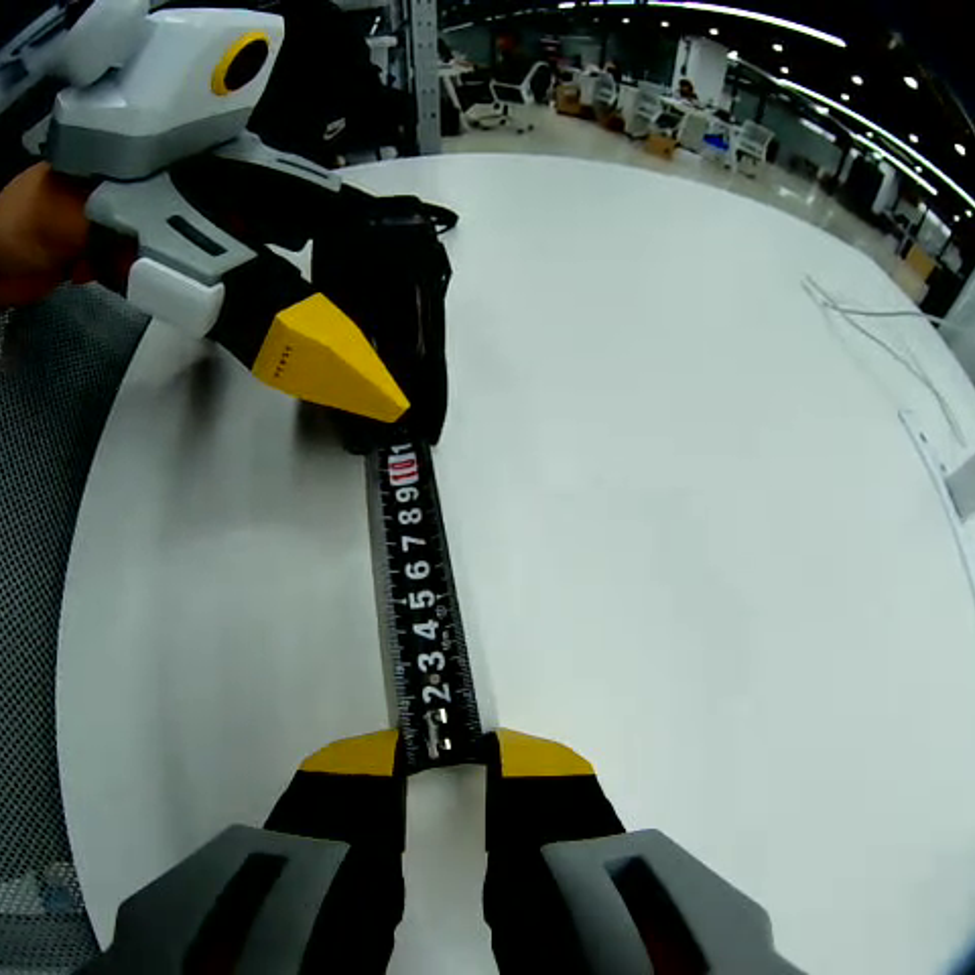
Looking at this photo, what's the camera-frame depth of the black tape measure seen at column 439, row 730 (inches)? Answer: 4.1 inches
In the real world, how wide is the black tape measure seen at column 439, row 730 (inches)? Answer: 0.8 inches
